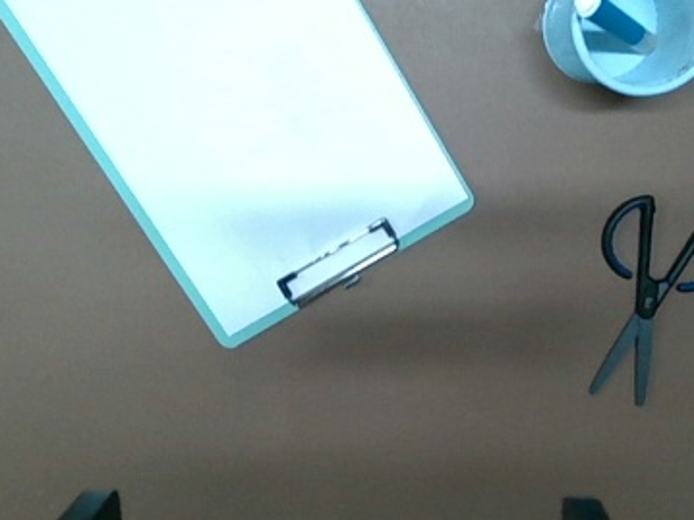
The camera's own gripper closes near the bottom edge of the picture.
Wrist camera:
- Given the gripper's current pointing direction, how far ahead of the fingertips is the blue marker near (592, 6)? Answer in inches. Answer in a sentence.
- The axial distance from the jaws to the blue marker near (592, 6) is 10.8 in.
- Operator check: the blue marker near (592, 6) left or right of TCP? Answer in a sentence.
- In the photo, the blue marker near (592, 6) is found to the right of the gripper.
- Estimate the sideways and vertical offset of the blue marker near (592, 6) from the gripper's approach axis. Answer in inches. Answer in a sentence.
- The in-plane displacement from the gripper axis to the blue marker near (592, 6) amounts to 4.8 in to the right and 6.4 in up.
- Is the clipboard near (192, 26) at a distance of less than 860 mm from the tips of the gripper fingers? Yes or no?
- Yes
